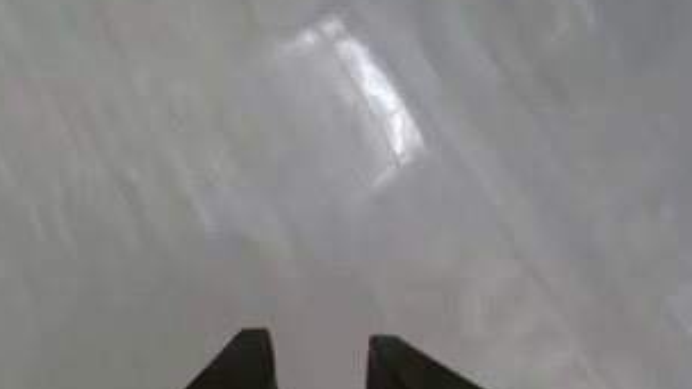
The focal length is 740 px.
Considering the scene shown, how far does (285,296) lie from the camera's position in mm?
221

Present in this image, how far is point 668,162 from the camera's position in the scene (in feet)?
0.766

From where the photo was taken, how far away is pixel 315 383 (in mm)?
220

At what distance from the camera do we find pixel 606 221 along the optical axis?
0.757 ft

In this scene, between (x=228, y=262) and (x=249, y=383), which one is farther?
(x=228, y=262)

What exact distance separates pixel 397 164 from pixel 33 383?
0.429ft

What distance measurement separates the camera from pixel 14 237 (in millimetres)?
215

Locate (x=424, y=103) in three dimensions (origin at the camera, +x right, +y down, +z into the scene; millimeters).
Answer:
(23, -27, 229)

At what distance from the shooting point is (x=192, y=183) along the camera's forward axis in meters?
0.221

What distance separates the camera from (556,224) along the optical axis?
0.229 meters

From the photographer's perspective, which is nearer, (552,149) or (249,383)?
(249,383)

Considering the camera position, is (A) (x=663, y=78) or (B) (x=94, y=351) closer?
(B) (x=94, y=351)

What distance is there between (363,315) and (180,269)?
5.7 centimetres

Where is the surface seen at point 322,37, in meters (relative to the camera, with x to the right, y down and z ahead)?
(-0.008, -0.048, 0.227)

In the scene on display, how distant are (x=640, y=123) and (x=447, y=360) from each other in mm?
92

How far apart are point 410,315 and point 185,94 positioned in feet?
0.316

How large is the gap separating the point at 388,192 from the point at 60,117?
10.4 centimetres

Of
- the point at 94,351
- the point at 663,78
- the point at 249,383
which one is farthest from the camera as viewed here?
the point at 663,78

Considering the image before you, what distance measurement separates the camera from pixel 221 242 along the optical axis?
0.221 metres

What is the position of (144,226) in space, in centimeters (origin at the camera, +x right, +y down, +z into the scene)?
(-6.2, 1.0, 21.9)

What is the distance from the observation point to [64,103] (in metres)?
0.220

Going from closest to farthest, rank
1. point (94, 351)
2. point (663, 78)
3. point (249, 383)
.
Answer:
1. point (249, 383)
2. point (94, 351)
3. point (663, 78)

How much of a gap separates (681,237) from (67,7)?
0.656ft
